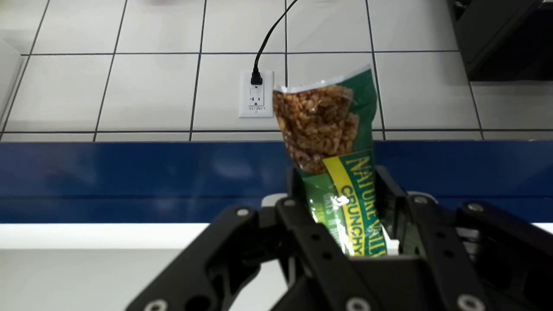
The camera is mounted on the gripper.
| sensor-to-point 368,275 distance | 0.09 m |
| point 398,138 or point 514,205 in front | point 514,205 |
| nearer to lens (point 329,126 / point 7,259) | point 329,126 |
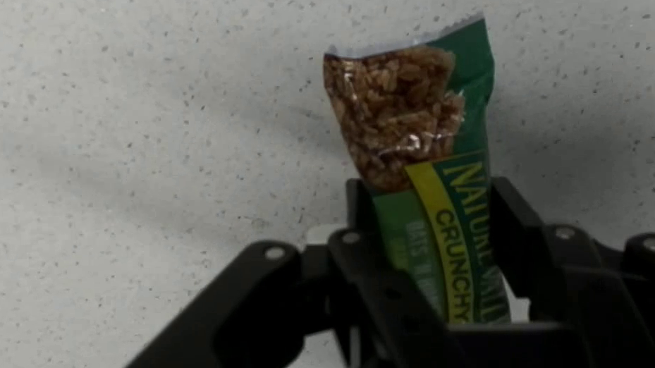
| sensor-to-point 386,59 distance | 0.14 m |
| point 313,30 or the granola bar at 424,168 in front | the granola bar at 424,168 |
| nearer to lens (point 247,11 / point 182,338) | point 182,338 |
